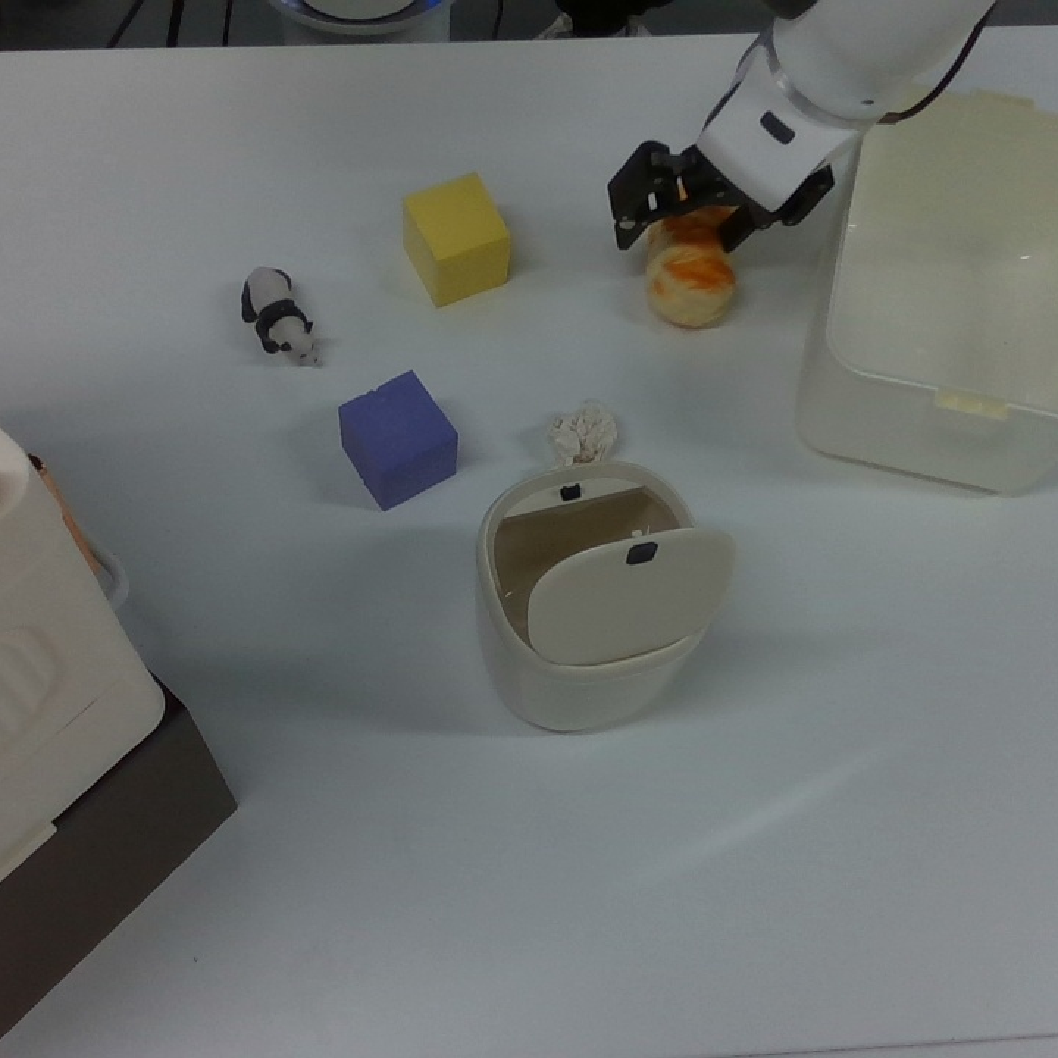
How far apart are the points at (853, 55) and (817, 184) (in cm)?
18.1
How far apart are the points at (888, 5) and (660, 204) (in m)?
0.238
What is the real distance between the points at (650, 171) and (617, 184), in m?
0.046
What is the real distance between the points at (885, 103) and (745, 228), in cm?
20.1
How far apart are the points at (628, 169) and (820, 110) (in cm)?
15.7
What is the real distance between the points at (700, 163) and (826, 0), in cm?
16.3
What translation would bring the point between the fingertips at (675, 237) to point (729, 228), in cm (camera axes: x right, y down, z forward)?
4.1, -0.8, 0.5
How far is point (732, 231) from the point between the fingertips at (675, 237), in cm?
4.3
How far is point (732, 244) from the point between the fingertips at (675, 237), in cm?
4.3
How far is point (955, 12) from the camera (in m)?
0.680
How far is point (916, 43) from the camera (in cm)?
69.9
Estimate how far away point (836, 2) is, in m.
0.705
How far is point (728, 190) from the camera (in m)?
0.878
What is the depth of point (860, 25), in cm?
70.1
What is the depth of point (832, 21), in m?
0.713
